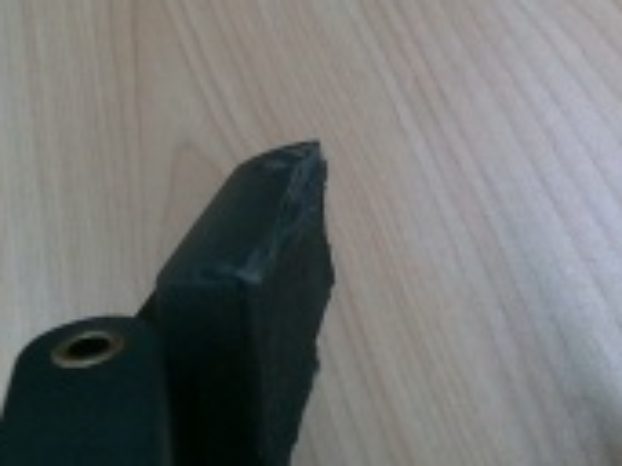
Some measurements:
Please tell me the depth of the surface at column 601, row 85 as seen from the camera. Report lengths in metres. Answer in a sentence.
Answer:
Seen from the camera, the surface at column 601, row 85 lies at a depth of 0.177 metres.
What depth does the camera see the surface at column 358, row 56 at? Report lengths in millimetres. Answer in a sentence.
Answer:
The surface at column 358, row 56 has a depth from the camera of 200 millimetres.
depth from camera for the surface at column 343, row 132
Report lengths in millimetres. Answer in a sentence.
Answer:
The range from the camera to the surface at column 343, row 132 is 191 millimetres.
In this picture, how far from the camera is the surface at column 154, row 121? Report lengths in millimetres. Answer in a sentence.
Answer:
The range from the camera to the surface at column 154, row 121 is 207 millimetres.
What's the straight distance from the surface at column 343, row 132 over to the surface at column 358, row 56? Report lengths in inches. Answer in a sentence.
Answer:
The surface at column 358, row 56 lies at a distance from the surface at column 343, row 132 of about 0.9 inches.
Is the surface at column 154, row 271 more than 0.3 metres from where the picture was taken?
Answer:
nope
